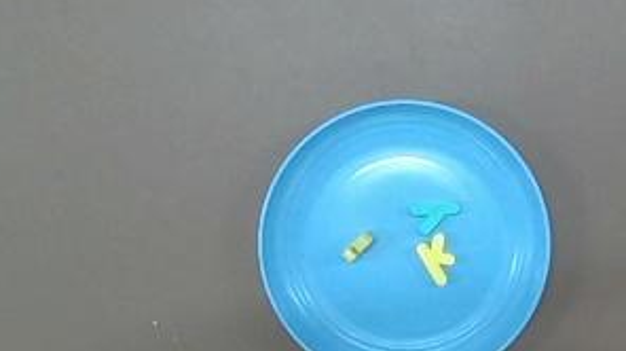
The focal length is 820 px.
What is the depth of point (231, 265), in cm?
58.0
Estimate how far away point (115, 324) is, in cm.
58.5
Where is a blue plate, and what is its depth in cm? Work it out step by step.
Pixel: (385, 172)
Opposite edges: (259, 245), (548, 245)
Size in the image = 548 − 259 = 289 px
Physical size ≈ 19.6 cm
Depth = focal length × physical size ÷ size in the image = 820 × 19.6 ÷ 289 = 55.6 cm
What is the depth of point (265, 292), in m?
0.584
